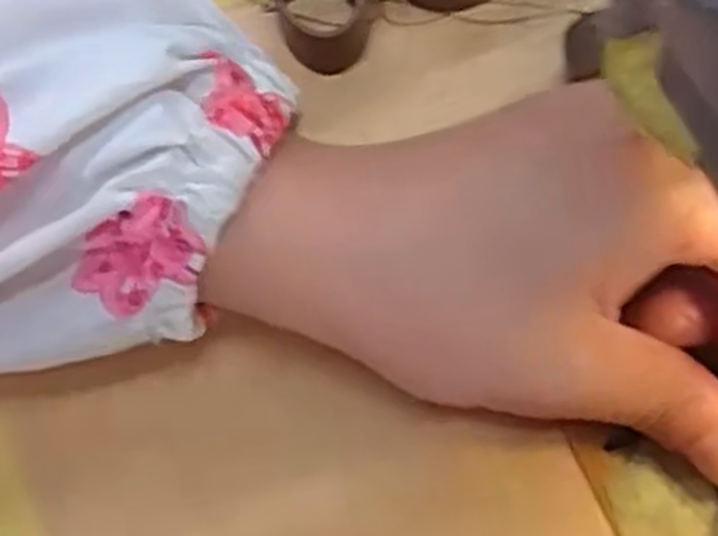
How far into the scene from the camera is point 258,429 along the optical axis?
227 millimetres

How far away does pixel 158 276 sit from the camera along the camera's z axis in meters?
0.190

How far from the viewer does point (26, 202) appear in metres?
0.190

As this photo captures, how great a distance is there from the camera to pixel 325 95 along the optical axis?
0.257 meters

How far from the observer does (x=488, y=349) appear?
7.73 inches

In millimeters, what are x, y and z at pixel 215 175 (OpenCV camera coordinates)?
(-26, -17, 187)

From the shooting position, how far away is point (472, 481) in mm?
221

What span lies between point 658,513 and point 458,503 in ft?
0.145

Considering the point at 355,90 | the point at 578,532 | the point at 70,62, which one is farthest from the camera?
the point at 355,90

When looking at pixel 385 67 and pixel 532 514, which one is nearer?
pixel 532 514

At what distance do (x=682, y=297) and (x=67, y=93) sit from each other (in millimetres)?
135

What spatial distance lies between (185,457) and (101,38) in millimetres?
92

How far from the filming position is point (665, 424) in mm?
208

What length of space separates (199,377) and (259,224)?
0.176 ft

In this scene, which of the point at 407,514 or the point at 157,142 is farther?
the point at 407,514

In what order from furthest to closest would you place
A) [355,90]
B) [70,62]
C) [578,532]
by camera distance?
[355,90] > [578,532] > [70,62]

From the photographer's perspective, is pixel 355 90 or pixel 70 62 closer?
pixel 70 62

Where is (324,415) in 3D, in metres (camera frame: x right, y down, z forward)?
(-0.008, 0.033, 0.228)

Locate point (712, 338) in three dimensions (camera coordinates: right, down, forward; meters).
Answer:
(0.079, 0.016, 0.220)

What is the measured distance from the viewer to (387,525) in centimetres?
21.8

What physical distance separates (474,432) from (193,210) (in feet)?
0.276

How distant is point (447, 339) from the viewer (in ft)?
0.644
